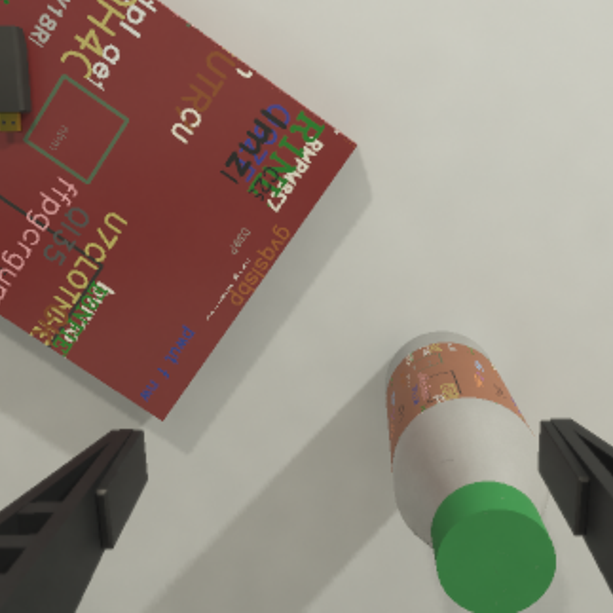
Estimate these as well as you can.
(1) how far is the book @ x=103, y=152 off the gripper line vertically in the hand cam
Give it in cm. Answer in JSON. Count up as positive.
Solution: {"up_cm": 4.2}
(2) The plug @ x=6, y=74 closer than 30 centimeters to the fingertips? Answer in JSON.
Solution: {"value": true}
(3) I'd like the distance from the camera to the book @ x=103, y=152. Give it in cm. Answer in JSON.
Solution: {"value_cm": 23.8}
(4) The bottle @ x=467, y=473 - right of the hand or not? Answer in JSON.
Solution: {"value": true}
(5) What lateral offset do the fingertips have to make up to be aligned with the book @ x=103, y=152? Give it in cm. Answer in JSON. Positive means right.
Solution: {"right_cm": -8.7}
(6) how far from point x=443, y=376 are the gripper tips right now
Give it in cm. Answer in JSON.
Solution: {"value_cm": 11.7}
